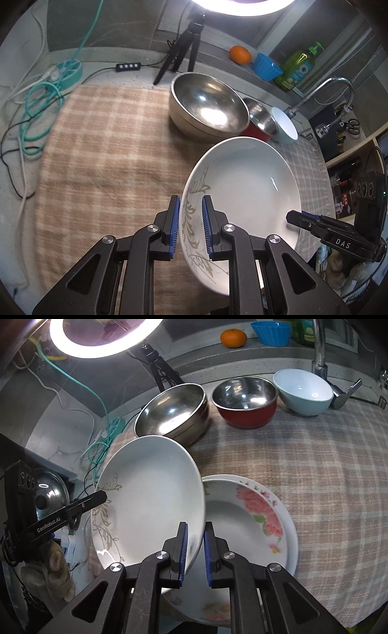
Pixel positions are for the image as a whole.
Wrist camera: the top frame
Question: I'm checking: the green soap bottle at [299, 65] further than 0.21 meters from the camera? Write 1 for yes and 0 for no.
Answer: 1

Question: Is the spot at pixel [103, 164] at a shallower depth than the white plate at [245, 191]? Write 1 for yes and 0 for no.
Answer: 0

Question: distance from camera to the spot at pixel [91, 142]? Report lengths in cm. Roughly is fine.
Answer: 19

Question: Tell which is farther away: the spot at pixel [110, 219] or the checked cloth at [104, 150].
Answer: checked cloth at [104, 150]

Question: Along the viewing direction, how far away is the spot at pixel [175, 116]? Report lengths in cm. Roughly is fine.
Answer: 21

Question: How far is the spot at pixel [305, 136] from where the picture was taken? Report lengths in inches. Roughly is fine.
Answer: 21

